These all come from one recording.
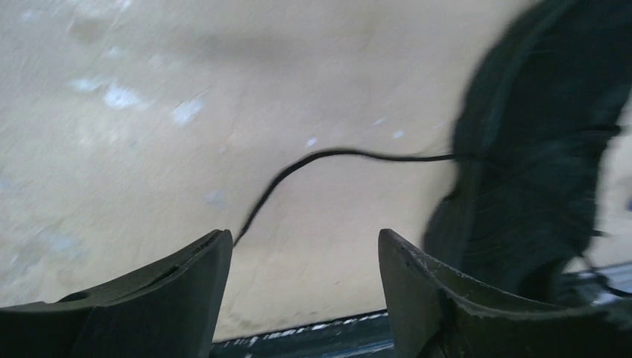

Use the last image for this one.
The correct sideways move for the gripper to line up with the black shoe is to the right.
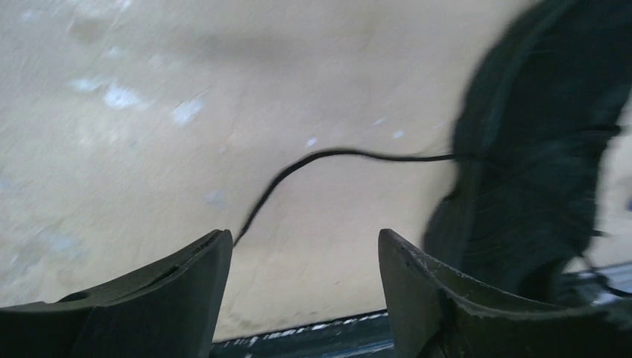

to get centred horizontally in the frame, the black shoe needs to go left.
